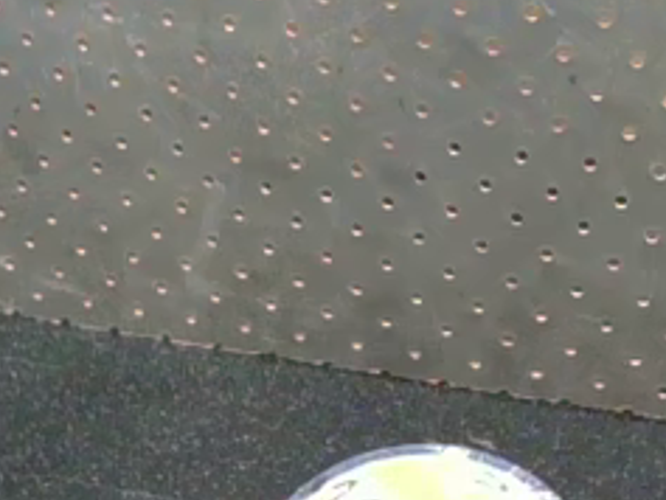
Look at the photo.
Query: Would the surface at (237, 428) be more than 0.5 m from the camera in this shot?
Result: No
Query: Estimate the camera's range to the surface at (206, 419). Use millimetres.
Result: 380
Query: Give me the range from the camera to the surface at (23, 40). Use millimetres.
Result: 405
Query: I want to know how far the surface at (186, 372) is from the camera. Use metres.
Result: 0.412
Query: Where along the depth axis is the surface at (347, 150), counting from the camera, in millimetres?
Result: 366
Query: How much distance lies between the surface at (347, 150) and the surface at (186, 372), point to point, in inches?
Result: 4.9
